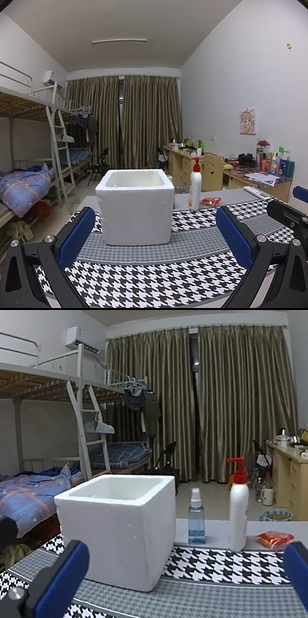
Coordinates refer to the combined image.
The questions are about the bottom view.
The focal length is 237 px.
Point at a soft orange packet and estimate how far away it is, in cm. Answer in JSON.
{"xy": [275, 538], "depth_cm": 48.5}
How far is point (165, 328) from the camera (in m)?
3.680
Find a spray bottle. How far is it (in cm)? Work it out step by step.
Pixel: (196, 521)
Endpoints: (195, 487), (197, 544)
Size in pixels = √((197 - 195)² + (544 - 487)²) = 57 px
True size ≈ 13.3 cm
Depth = focal length · true size / size in pixels = 237 · 13.3 / 57 = 55.3 cm
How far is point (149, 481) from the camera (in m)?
0.487
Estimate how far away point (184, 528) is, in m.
0.614
